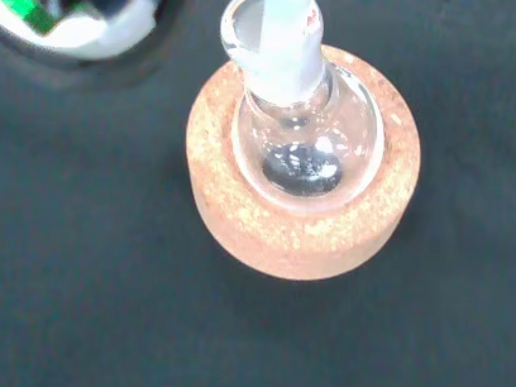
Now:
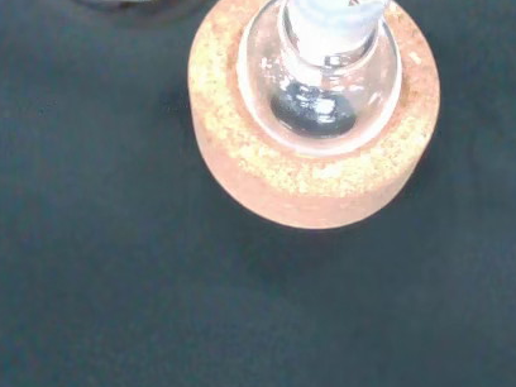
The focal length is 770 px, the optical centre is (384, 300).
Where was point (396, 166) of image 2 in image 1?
[382, 219]
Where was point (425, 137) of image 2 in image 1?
[408, 191]
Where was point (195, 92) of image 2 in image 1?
[193, 161]
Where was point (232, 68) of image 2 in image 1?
[226, 138]
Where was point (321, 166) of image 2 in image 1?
[313, 223]
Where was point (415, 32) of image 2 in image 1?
[395, 95]
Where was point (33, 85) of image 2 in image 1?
[41, 159]
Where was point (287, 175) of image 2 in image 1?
[281, 233]
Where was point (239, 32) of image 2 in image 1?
[232, 104]
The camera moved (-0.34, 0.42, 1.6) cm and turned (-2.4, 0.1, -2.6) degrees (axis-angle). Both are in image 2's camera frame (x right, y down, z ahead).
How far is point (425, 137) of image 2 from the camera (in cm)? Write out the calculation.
Same point in image 1: (408, 191)
Lens distortion: small
Without the rotation = (408, 191) rotated by (2.4, -0.1, 2.6) degrees = (413, 159)
Shift in y = 159 − 137 = 22 px
Pixels from centre = 159 − 300 = -141 px
Depth = (focal length × move down − pixels from centre × move ahead) / shift = (770 × 0.42 − (-141) × 1.6) / 22 = (323.4 − (-225.6)) / 22 = 549 / 22 = 25.0 cm
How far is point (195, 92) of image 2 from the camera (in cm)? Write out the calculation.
Same point in image 1: (193, 161)
Lens distortion: small
Without the rotation = (193, 161) rotated by (2.4, -0.1, 2.6) degrees = (197, 119)
Shift in y = 119 − 92 = 27 px
Pixels from centre = 119 − 300 = -181 px
Depth = (focal length × move down − pixels from centre × move ahead) / shift = (770 × 0.42 − (-181) × 1.6) / 27 = (323.4 − (-289.6)) / 27 = 613 / 27 = 22.7 cm
